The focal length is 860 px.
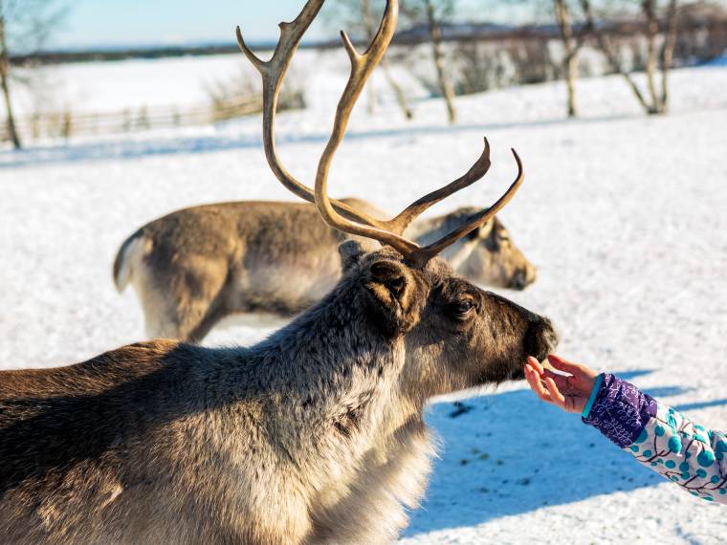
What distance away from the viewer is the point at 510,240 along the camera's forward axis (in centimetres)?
754

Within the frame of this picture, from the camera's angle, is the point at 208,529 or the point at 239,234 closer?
the point at 208,529

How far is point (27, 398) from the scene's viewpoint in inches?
114

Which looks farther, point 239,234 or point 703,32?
point 703,32

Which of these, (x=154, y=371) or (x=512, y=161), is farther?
(x=512, y=161)

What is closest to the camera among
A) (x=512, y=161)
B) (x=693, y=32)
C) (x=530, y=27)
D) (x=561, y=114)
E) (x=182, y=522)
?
(x=182, y=522)

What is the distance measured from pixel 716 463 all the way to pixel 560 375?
24.1 inches

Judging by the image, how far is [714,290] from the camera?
860cm

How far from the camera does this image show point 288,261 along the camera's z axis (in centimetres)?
665

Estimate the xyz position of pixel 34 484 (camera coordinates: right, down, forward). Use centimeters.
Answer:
(-103, 66, 269)

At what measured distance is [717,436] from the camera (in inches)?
114

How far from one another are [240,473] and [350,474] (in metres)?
0.43

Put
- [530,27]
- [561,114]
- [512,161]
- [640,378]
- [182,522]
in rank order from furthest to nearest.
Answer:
[530,27], [561,114], [512,161], [640,378], [182,522]

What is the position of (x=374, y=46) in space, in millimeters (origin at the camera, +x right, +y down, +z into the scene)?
(41, -842, 3195)

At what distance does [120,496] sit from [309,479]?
633mm

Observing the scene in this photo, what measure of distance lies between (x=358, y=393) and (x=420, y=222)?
4493 mm

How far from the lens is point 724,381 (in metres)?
6.05

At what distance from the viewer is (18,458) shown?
2.72 m

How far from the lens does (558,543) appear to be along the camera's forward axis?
424 centimetres

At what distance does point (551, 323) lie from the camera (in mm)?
3322

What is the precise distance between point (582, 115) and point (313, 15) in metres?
19.8

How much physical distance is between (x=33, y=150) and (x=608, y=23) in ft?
57.7

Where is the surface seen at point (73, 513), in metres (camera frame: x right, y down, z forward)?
(-0.91, 0.76, 2.69)
